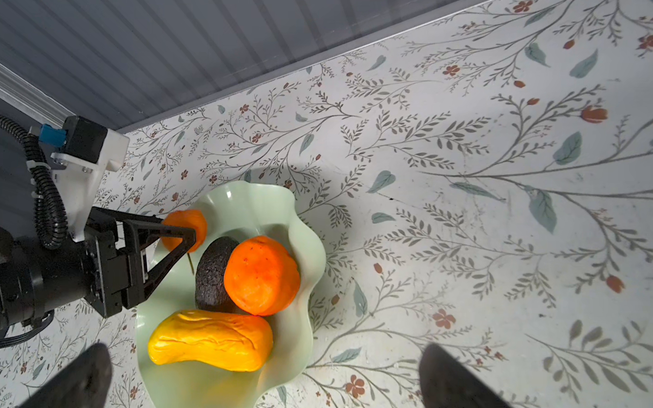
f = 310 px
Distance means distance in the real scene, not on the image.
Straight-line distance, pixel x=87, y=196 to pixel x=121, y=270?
About 63 mm.

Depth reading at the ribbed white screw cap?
Not found.

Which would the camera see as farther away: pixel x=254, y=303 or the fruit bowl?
The fruit bowl.

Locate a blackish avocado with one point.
x=216, y=274

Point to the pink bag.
Not visible.

